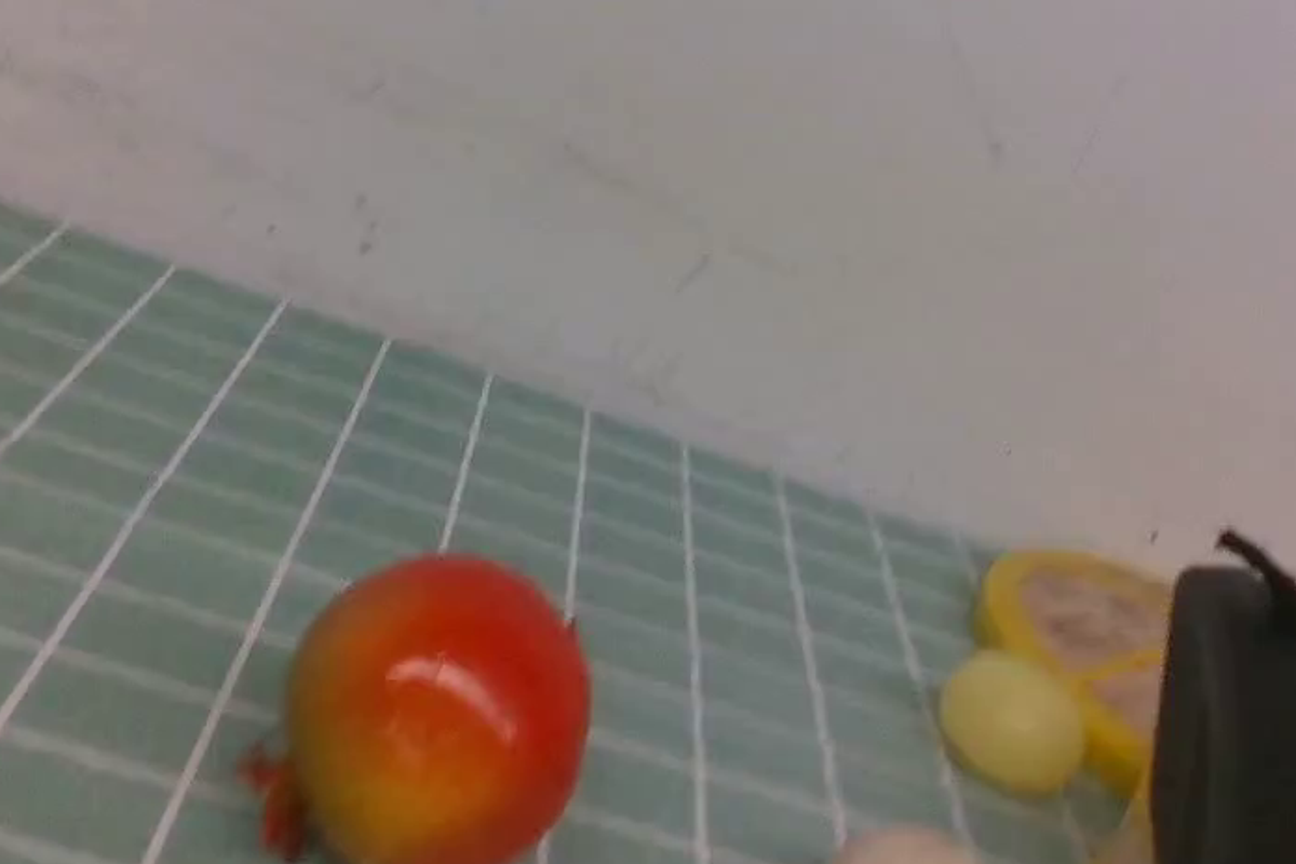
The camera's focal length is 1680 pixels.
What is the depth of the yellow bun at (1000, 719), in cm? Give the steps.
Physical size ≈ 5.3 cm
Endpoints: (940, 689), (1083, 761)
Size in pixels = √((1083 − 940)² + (761 − 689)²) = 160 px
Distance = focal length × physical size / size in pixels = 1680 × 5.3 / 160 = 55.6 cm
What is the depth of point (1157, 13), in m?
0.65
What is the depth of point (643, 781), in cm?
48.8
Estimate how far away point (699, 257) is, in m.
0.68
